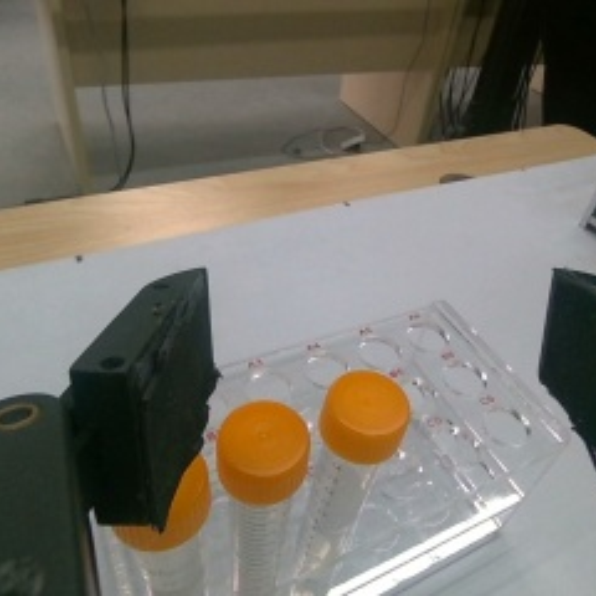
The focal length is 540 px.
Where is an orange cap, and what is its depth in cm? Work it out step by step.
Position in the image: (363, 415)
Edges: (350, 461), (379, 373)
Apparent size = √((379 - 350)² + (461 - 373)²) = 93 px
Actual size ≈ 2.2 cm
Distance = focal length × actual size / apparent size = 540 × 2.2 / 93 = 12.8 cm
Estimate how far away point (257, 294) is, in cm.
33.5
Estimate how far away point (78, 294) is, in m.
0.315
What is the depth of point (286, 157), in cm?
195.3
